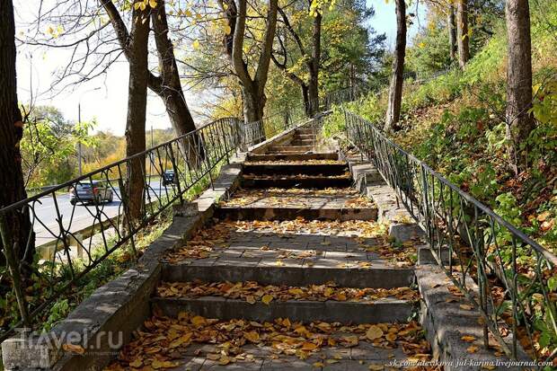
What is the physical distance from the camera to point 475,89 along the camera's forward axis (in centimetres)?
952

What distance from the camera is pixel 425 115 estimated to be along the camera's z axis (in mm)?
10727

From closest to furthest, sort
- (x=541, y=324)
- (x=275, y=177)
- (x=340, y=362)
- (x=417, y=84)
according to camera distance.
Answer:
(x=541, y=324) → (x=340, y=362) → (x=275, y=177) → (x=417, y=84)

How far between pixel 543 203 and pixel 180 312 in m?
3.78

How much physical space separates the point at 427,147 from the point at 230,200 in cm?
326

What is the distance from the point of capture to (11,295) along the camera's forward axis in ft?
14.4

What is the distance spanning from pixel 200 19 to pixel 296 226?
530cm

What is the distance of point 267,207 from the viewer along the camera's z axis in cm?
654

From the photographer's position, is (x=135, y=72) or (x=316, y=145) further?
(x=316, y=145)

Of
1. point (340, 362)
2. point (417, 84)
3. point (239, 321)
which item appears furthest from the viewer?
point (417, 84)

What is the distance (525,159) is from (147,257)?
457 centimetres

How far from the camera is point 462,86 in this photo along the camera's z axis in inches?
417

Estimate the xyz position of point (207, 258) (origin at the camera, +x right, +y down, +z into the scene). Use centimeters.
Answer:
(-73, 74, 483)

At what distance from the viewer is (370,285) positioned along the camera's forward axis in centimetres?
429

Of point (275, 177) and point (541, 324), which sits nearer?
point (541, 324)

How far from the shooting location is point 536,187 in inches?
203

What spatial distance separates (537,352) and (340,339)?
135cm

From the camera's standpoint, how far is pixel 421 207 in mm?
4820

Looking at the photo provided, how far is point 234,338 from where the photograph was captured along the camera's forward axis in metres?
3.72

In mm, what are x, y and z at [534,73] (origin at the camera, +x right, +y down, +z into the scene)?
(4264, -1873, 7871)

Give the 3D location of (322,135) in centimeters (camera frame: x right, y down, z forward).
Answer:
(124, -143, 1345)

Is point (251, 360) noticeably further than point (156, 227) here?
No

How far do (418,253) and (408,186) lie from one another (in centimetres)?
130
